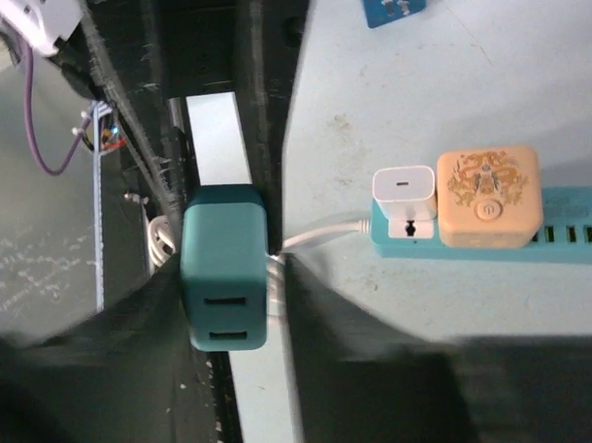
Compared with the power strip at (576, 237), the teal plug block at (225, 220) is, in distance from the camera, closer.
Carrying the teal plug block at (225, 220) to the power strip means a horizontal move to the right in the frame.
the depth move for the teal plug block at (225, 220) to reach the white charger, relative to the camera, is farther
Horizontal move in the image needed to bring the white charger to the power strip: right.
